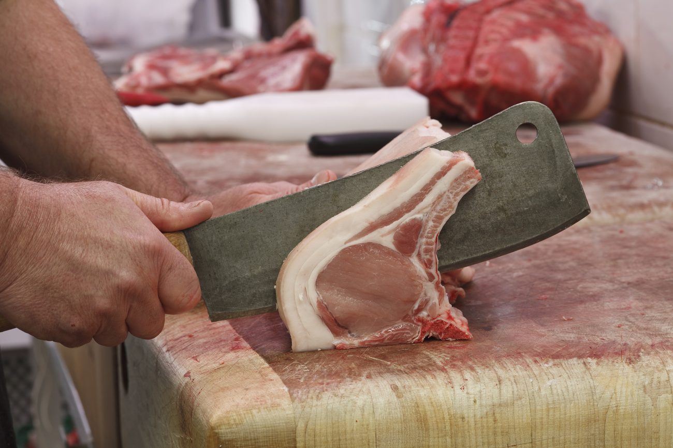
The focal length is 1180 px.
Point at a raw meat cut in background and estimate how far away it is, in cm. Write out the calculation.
Pixel: (225, 71)
Edges: (114, 85), (330, 58)
Span in the image = sqrt((330 - 114)^2 + (85 - 58)^2) = 218 px
Actual span: about 26.5 cm
Distance = focal length * actual span / span in the image = 1180 * 26.5 / 218 = 143.4 cm
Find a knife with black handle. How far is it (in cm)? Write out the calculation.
Pixel: (386, 136)
Edges: (308, 141), (618, 157)
Span in the image = sqrt((618 - 308)^2 + (157 - 141)^2) = 310 px
Actual span: about 30.8 cm
Distance = focal length * actual span / span in the image = 1180 * 30.8 / 310 = 117.2 cm
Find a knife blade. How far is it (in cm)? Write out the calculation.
Pixel: (466, 240)
Edges: (194, 264), (574, 169)
Span in the image = sqrt((574 - 194)^2 + (264 - 169)^2) = 392 px
Actual span: about 24.6 cm
Distance = focal length * actual span / span in the image = 1180 * 24.6 / 392 = 74.1 cm
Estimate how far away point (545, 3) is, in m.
1.300
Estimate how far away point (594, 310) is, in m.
0.766
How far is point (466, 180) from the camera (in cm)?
72.6
